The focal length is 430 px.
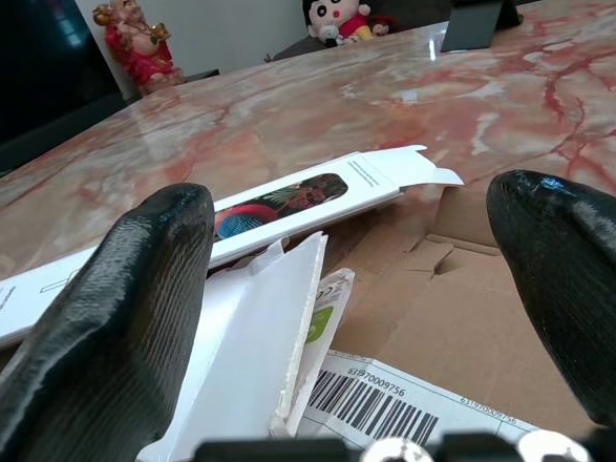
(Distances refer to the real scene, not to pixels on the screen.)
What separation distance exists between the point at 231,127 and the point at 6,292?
0.328m

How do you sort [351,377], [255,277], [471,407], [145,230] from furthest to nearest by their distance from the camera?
[255,277], [351,377], [471,407], [145,230]

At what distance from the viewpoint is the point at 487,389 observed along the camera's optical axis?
5.32 inches

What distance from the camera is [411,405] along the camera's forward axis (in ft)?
0.449

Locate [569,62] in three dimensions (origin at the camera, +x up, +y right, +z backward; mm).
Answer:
(158, 245, -395)

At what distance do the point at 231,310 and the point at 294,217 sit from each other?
2.25 inches

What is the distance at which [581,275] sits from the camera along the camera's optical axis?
0.067m

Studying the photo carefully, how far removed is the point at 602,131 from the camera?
27.3 cm

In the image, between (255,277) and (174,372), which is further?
(255,277)

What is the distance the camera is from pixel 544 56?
429 mm

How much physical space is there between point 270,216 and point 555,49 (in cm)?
39.2

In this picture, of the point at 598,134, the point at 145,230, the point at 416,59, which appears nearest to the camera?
the point at 145,230

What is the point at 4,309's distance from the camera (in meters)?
0.229

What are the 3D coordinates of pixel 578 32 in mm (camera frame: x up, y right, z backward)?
(220, 300, -466)

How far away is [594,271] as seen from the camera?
64 mm

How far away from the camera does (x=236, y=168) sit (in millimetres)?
398

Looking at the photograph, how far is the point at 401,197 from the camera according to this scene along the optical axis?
0.263 metres

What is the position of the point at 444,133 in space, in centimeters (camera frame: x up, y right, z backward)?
(7.6, 10.7, -33.3)

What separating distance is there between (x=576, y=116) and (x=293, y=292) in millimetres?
260

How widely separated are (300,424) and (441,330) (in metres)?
0.062

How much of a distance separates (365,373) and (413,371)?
0.017 m

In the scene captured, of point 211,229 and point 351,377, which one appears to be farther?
point 351,377

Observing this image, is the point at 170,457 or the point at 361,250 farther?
the point at 361,250
